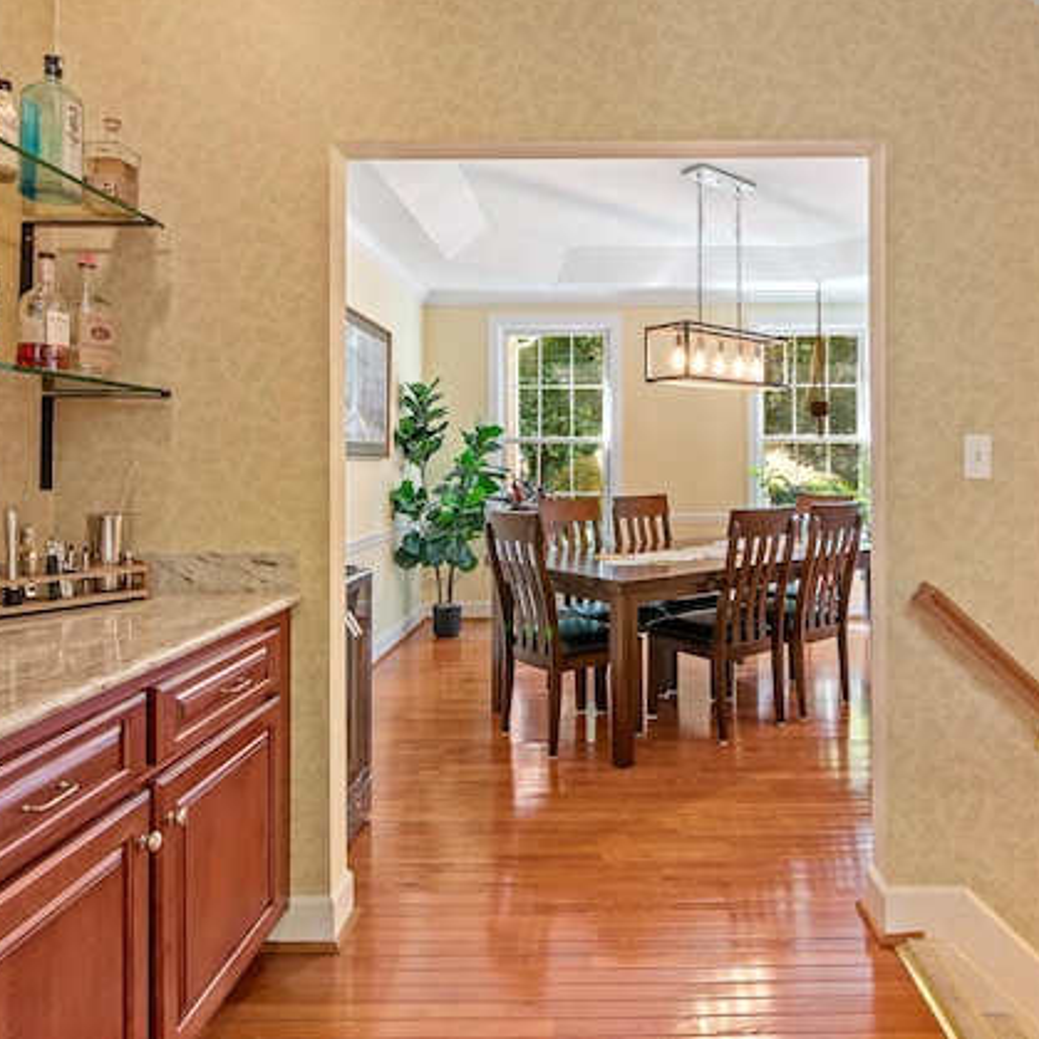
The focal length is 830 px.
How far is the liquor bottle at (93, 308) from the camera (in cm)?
200.1
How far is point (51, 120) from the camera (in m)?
1.769
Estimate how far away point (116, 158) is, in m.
2.006
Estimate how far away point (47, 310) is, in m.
1.838
